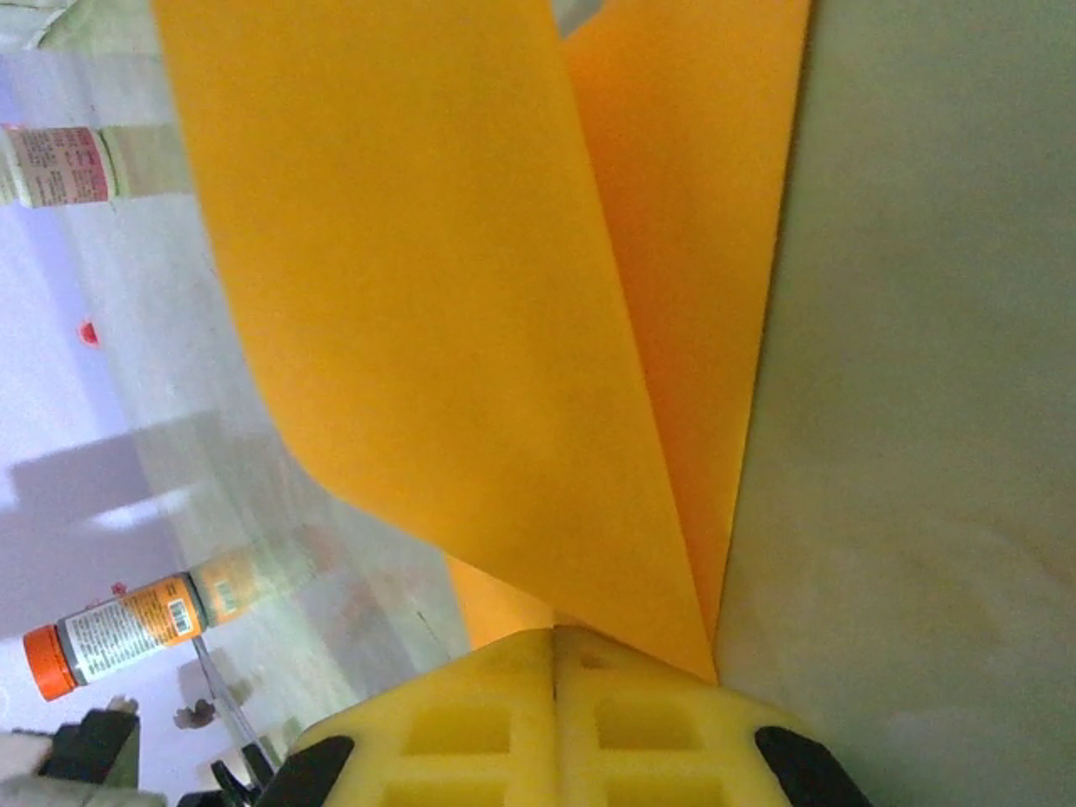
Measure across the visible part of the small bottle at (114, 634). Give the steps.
True size ≈ 4.9 cm
Opposite edges: (102, 604), (127, 665)
Size in pixels = sqrt((127 - 102)^2 + (665 - 604)^2) = 66 px
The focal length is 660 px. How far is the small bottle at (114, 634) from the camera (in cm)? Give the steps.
Distance = focal length * true size / size in pixels = 660 * 4.9 / 66 = 49.0 cm
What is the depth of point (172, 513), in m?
0.49
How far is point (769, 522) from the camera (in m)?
0.06
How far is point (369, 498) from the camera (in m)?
0.09
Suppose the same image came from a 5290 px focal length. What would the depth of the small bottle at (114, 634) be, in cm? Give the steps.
Distance = focal length * true size / size in pixels = 5290 * 4.9 / 66 = 392.7 cm
